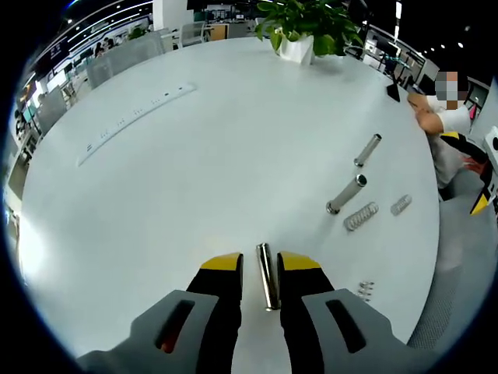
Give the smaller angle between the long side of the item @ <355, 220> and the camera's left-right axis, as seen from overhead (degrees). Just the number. 19
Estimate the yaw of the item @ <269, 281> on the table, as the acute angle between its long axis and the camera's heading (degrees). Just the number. 13
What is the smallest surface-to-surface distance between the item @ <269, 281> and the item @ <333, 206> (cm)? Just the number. 7.3
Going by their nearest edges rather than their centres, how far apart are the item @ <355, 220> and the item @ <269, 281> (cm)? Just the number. 8.5
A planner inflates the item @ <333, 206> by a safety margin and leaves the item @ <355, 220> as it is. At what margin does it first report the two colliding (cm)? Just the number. 1.1
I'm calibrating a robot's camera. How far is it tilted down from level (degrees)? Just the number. 59
